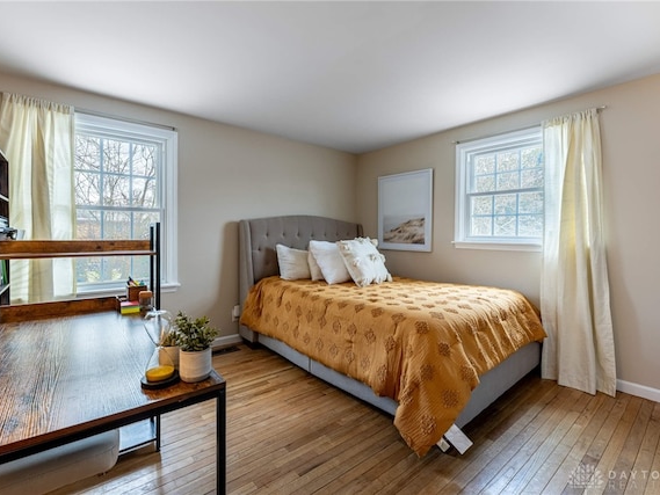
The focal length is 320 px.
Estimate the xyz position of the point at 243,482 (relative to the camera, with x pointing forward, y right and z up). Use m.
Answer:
(1.51, -0.41, -1.12)

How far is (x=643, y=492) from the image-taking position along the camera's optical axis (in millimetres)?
1498

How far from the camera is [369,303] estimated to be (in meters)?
2.24

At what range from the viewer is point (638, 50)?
196 centimetres

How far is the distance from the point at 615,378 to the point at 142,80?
4099mm

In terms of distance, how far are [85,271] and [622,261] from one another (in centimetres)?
423

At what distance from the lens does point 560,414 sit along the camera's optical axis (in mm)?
2132

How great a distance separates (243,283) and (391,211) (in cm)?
198

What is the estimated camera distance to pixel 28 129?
228 centimetres

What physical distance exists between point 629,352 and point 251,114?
364 cm

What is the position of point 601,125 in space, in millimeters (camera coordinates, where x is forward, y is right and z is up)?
(2469, 2078, 933)

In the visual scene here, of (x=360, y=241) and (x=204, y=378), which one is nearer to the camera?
(x=204, y=378)

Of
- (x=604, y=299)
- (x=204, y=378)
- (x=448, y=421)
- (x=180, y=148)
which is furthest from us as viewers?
(x=180, y=148)

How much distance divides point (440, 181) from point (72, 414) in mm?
3475

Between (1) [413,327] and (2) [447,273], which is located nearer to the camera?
(1) [413,327]

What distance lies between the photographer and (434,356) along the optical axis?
1.71 meters

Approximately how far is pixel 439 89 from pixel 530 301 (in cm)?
197

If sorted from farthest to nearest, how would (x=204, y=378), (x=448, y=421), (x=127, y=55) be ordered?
(x=127, y=55) > (x=448, y=421) > (x=204, y=378)

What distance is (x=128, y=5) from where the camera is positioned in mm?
1558

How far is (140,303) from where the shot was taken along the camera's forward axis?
1.71 metres

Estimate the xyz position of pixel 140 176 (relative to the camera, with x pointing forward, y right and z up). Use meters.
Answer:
(2.90, -1.73, 0.65)

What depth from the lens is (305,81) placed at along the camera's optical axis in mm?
2351

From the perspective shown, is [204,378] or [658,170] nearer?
[204,378]
